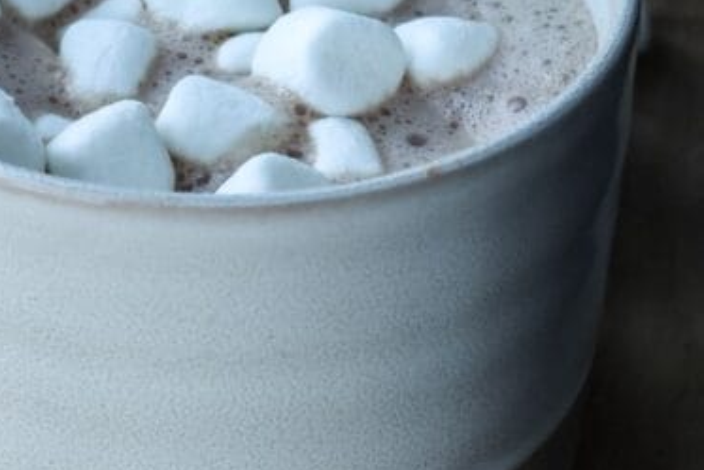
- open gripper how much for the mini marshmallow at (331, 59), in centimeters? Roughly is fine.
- About 1 cm.
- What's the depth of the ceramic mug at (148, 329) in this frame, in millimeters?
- 439 mm.
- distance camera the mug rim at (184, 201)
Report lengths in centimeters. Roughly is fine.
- Estimated at 43 cm.
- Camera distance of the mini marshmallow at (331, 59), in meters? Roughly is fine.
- Looks like 0.47 m.
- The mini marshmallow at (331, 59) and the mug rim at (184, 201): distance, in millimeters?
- Just about 41 mm.
